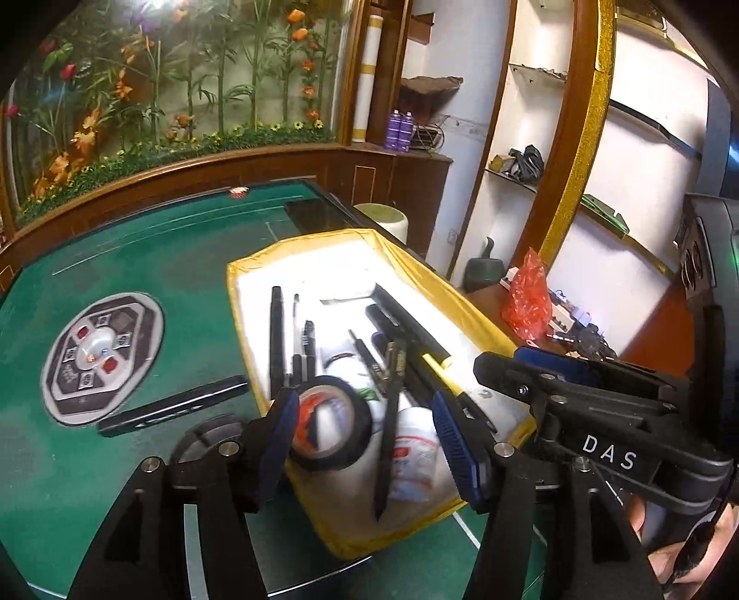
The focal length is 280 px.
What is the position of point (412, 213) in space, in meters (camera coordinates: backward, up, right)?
(-1.513, 0.596, 0.267)

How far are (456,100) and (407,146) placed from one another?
17.97 inches

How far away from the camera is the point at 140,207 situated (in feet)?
2.802

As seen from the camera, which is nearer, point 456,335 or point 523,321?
point 456,335

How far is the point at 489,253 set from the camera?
4.285 feet

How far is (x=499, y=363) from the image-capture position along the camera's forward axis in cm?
13.4

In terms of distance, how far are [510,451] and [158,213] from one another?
26.40 inches

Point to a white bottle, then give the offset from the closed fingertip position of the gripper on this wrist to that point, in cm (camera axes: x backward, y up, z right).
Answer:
[416,453], offset (-2.4, -4.6, 3.1)

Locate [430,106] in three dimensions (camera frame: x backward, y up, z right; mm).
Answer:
(-1256, 1209, 372)

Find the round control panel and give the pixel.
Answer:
(102, 356)

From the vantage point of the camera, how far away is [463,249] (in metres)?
1.284

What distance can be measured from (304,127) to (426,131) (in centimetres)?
64.7

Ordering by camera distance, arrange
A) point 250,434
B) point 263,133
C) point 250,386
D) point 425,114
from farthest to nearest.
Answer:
1. point 425,114
2. point 263,133
3. point 250,386
4. point 250,434

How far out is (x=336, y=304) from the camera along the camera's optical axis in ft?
0.957

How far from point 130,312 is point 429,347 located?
13.34 inches

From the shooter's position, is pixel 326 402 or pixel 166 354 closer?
pixel 326 402

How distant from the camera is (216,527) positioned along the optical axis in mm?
44

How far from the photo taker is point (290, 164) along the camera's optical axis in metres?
1.138

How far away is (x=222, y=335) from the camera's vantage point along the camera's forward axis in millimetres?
253
